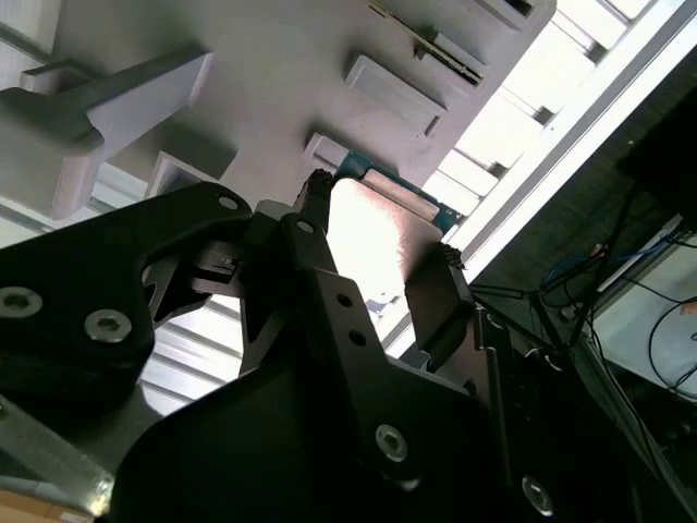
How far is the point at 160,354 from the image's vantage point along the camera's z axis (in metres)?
0.369

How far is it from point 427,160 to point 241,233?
0.179 metres

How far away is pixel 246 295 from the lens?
11.1cm

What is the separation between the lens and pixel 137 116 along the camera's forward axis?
17.4 cm

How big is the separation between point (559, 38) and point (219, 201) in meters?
0.215

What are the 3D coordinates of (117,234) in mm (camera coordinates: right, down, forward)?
(-43, -5, 81)

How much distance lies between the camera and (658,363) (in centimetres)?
133.2

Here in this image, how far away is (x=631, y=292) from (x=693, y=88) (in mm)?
522

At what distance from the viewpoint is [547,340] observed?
3.576 feet

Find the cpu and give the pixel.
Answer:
(377, 246)

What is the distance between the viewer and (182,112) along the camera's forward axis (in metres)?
0.249

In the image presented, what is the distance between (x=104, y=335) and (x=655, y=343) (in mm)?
1573

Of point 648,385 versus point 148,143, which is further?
point 648,385

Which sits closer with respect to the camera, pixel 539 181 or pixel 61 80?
pixel 61 80

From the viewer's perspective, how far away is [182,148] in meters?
0.253

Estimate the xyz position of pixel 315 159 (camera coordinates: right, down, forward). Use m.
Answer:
(-0.018, -0.058, 0.250)

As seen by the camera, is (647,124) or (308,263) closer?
(308,263)

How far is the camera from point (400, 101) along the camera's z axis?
0.764 feet
